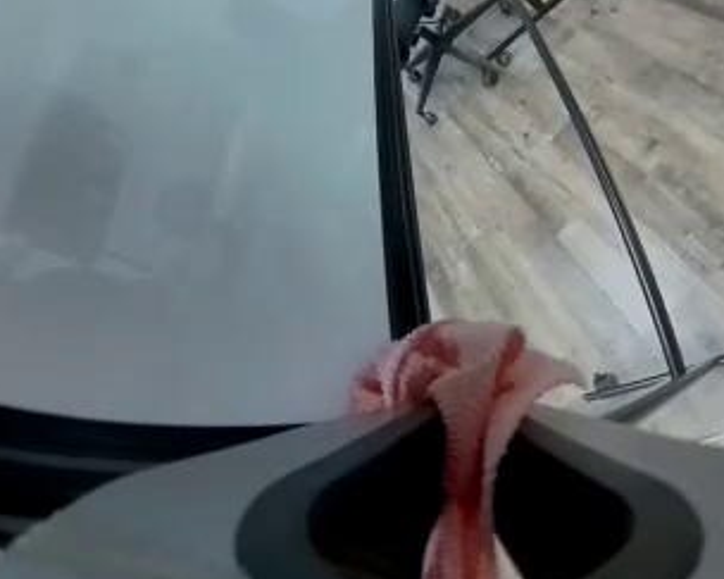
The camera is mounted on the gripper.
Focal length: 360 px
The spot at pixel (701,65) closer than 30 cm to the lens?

no

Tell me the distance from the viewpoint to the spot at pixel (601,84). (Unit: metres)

0.748 m

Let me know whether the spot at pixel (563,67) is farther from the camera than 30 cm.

yes

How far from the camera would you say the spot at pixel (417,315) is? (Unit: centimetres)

17.8 cm

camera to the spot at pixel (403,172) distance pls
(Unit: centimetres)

20.0 cm

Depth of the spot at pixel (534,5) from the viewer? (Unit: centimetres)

83.0 cm

